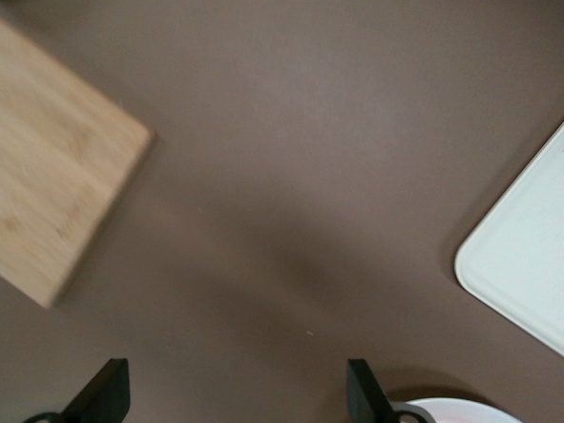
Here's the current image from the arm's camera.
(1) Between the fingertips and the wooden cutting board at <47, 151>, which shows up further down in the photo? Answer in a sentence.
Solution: The fingertips are further down in the photo.
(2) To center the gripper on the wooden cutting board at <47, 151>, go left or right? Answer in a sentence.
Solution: The lateral correction needed for the wooden cutting board at <47, 151> is to the left.
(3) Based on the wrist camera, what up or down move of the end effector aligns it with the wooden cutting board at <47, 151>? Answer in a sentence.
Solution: Aligning the fingers with the wooden cutting board at <47, 151>, as seen in the wrist camera, takes a vertical move of 121 millimeters up.
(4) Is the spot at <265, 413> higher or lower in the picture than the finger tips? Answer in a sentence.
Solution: The spot at <265, 413> is lower in the picture.
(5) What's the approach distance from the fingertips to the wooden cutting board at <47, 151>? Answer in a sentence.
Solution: The gripper's remaining advance to be level with the wooden cutting board at <47, 151> is 231 millimeters.
